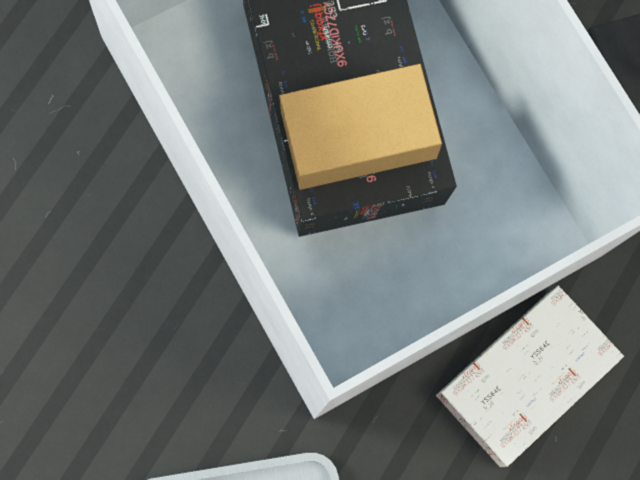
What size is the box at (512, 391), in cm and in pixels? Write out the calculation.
True size: about 14.4 cm
Edges: (469, 432), (590, 320)
Apparent size = sqrt((590 - 469)^2 + (432 - 320)^2) = 165 px
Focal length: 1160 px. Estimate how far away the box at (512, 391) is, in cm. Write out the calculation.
Distance from the camera = focal length * true size / apparent size = 1160 * 14.4 / 165 = 101.2 cm
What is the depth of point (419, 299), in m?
1.029
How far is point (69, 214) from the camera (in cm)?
103.1
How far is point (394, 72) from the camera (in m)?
0.949
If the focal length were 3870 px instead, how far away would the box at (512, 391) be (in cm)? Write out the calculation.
Distance from the camera = focal length * true size / apparent size = 3870 * 14.4 / 165 = 337.7 cm
